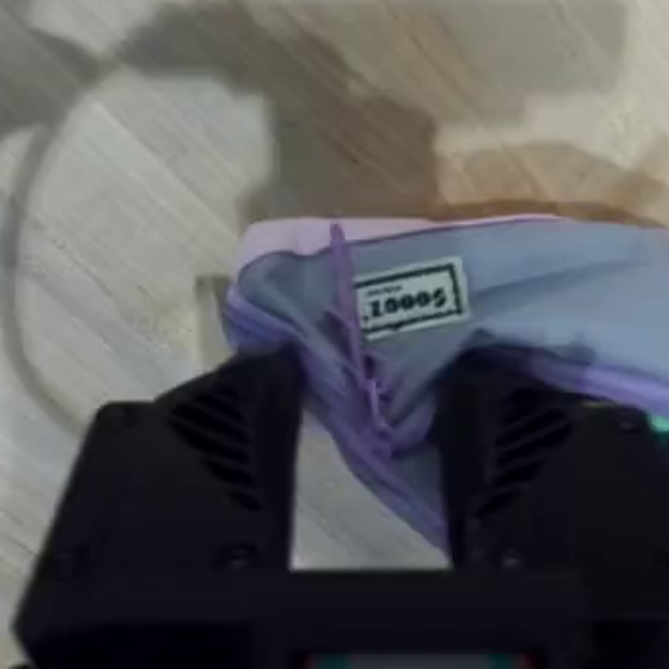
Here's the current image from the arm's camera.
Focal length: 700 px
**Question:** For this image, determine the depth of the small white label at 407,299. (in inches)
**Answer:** 8.4 in

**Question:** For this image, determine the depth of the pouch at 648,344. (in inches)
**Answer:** 7.8 in

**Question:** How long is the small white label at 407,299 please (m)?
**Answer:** 0.033 m

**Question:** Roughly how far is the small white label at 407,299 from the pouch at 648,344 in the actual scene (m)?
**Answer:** 0.070 m

